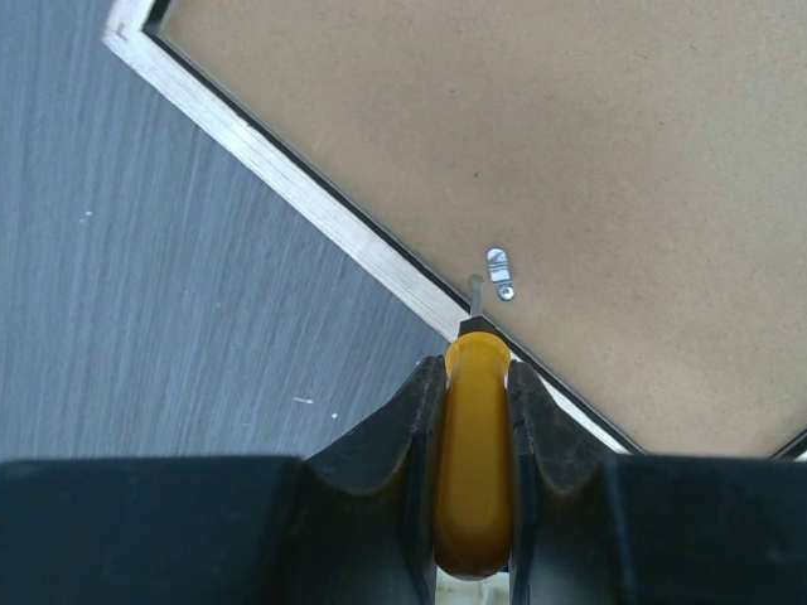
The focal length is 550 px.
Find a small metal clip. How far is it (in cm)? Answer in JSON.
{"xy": [498, 271], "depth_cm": 22.0}
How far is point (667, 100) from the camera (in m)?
0.190
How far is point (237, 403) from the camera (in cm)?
28.3
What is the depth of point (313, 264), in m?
0.251
